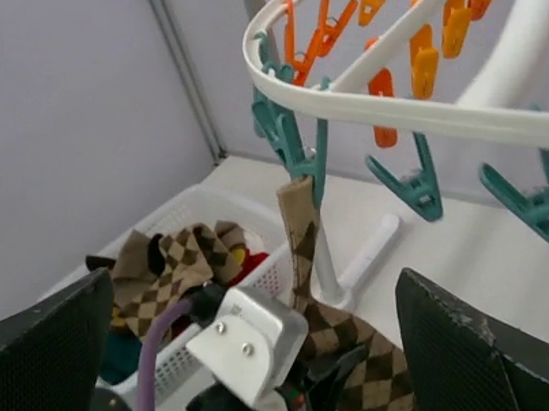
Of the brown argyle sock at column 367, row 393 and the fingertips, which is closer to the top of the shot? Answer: The fingertips.
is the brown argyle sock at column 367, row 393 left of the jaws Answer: No.
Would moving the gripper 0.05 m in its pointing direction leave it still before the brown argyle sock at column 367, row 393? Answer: Yes.
